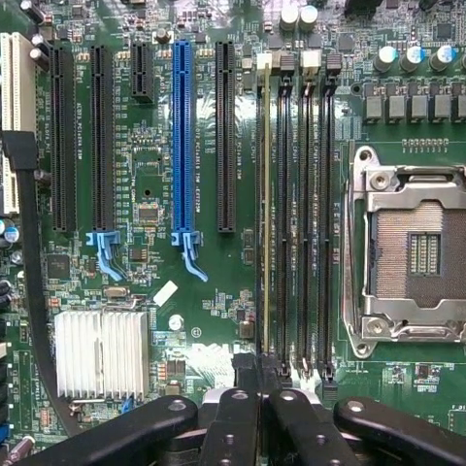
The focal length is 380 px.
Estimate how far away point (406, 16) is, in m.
0.181
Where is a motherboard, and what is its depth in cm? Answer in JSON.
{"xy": [280, 179], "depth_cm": 18.5}
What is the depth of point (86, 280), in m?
0.196
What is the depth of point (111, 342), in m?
0.187
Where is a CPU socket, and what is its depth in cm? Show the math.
Location: (430, 223)
Edge pixels: (425, 167), (425, 341)
Apparent size = 341 - 167 = 174 px
Physical size ≈ 8.2 cm
Depth = focal length × physical size / apparent size = 380 × 8.2 / 174 = 17.9 cm
